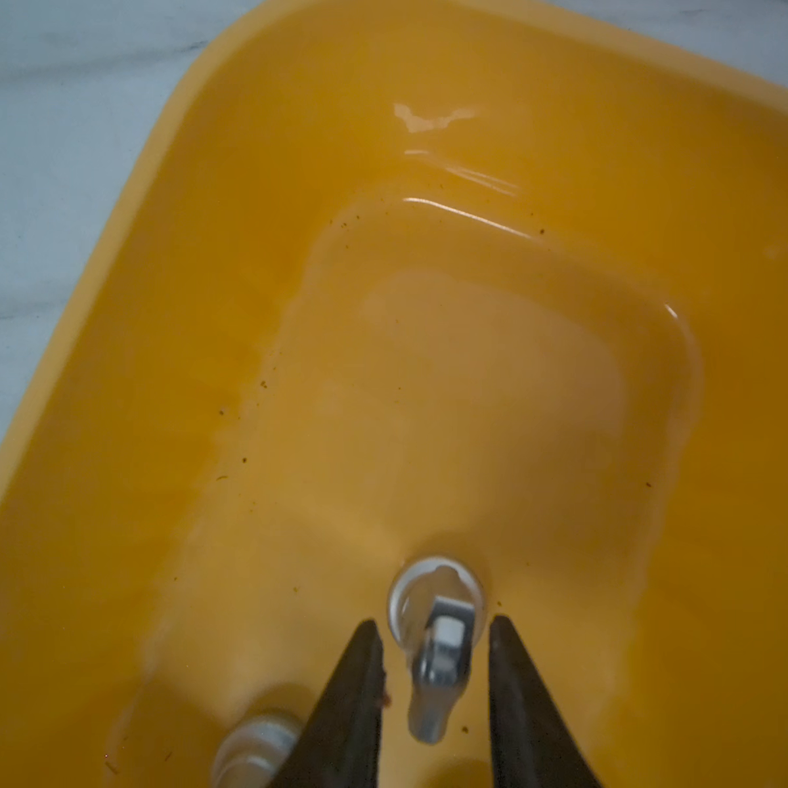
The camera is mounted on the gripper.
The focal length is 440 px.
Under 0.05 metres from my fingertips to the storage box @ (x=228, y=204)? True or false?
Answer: False.
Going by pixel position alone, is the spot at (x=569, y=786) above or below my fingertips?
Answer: Below.
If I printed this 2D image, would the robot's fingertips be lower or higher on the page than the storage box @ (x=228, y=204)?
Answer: Lower.
